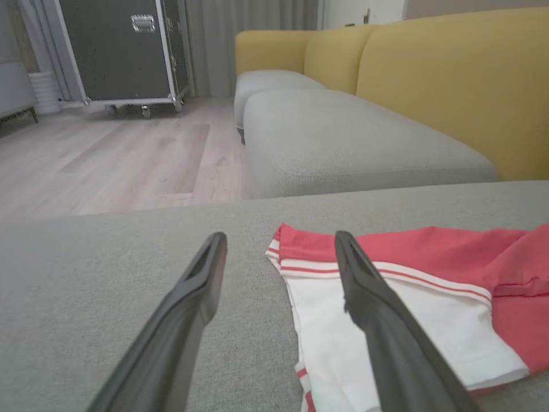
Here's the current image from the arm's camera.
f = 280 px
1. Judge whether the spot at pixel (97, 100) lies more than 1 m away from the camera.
yes
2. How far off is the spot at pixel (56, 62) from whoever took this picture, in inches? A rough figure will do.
112 in
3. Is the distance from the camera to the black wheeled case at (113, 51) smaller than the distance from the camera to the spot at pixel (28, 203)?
no
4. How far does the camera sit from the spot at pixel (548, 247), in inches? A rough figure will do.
10 in
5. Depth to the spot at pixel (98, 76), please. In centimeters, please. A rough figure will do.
217 cm
